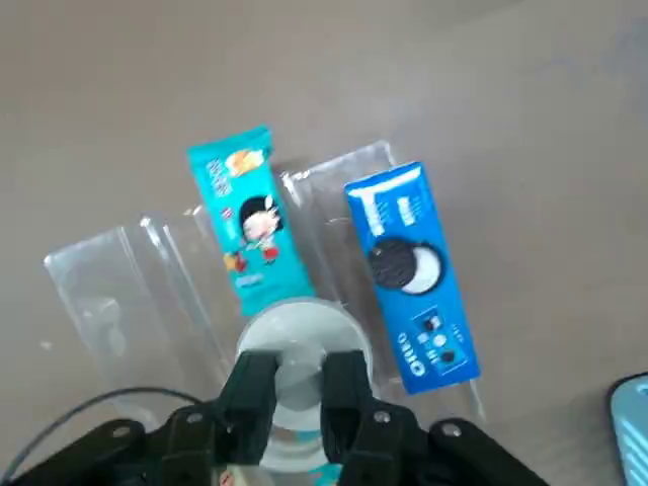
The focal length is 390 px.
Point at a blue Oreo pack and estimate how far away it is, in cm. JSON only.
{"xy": [395, 215], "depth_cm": 29.1}
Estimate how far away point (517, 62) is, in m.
0.35
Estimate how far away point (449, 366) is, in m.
0.31
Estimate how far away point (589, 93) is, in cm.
35.1
